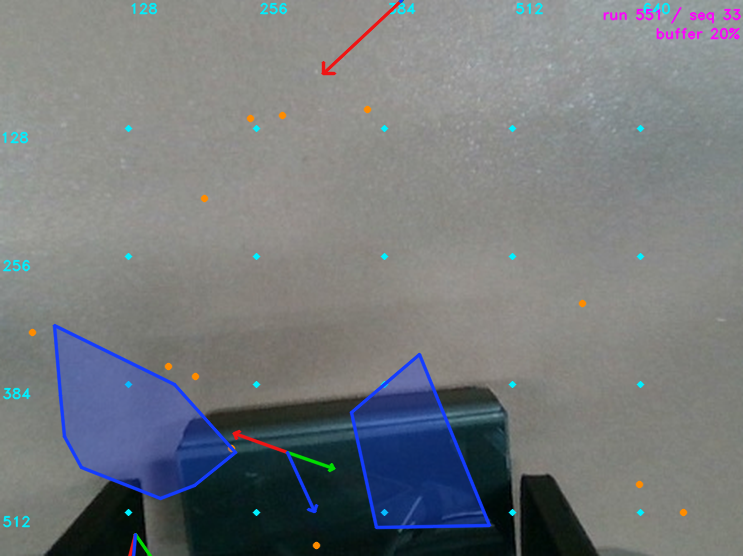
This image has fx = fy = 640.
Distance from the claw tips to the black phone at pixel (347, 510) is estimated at 1.2 in.
